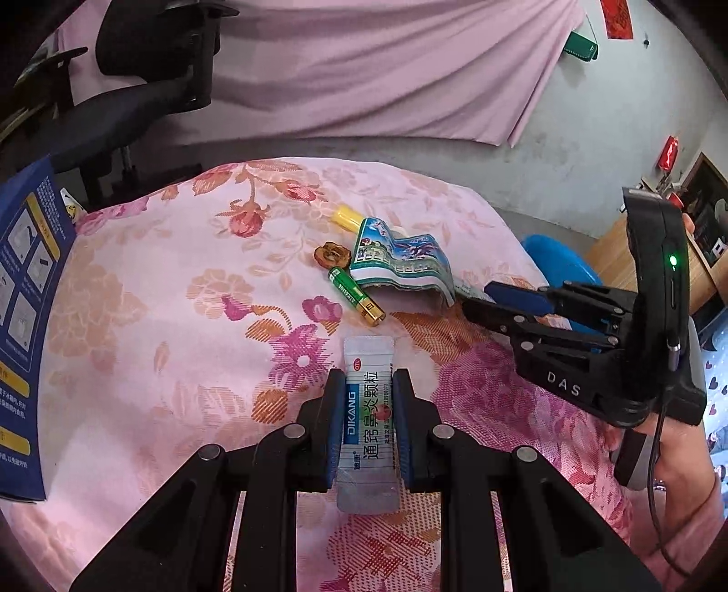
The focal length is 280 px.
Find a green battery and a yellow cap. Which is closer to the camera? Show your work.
Green battery: at (340, 278), depth ~ 16.0 cm
Yellow cap: at (345, 216), depth ~ 21.4 cm
Depths: 16.0 < 21.4
Answer: green battery
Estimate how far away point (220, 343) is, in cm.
11.5
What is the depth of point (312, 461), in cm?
6.7
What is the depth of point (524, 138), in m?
1.050
